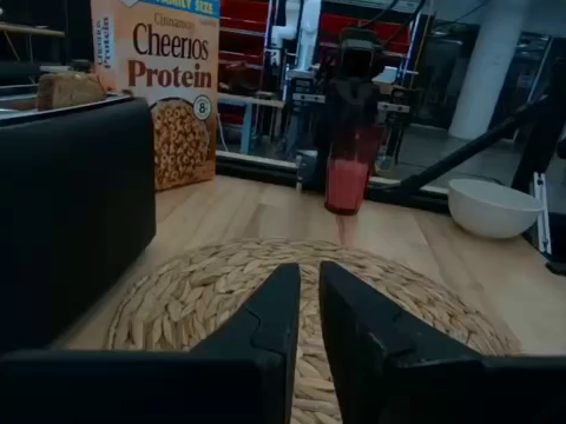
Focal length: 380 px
**Question:** i need the depth for the surface at (x=256, y=342)
Tell me briefly.
**Answer:** About 6.1 centimetres.

**Question:** I'd like to know the distance between the surface at (x=189, y=205) and the surface at (x=456, y=231). Tell me briefly.
**Answer:** Best guess: 46.5 centimetres.

**Question:** Quick one: depth of the surface at (x=21, y=134)? Tell me briefly.
**Answer:** Roughly 23.3 centimetres from the viewpoint.

